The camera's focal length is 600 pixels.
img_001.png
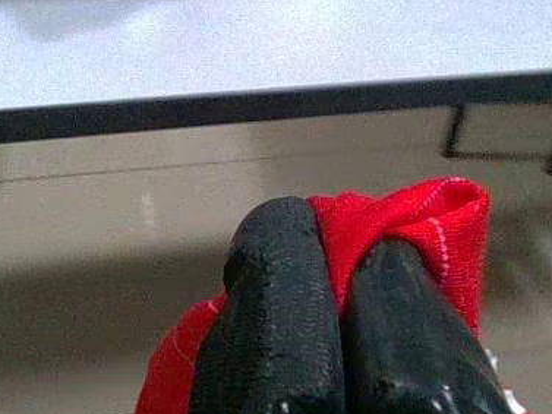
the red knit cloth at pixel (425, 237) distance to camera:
3.1 inches
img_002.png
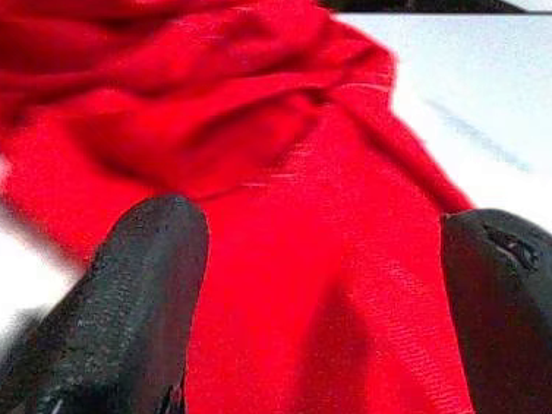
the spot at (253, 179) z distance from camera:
7.5 inches
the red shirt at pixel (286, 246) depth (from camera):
6.6 inches
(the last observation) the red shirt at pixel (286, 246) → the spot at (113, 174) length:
2.2 inches
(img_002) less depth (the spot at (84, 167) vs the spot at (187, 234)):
The spot at (187, 234)
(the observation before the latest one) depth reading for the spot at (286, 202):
3.4 inches
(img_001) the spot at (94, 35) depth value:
11.0 inches
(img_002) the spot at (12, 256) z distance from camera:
5.6 inches
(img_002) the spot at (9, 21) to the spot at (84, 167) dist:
2.3 inches
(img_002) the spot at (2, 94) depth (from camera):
7.9 inches
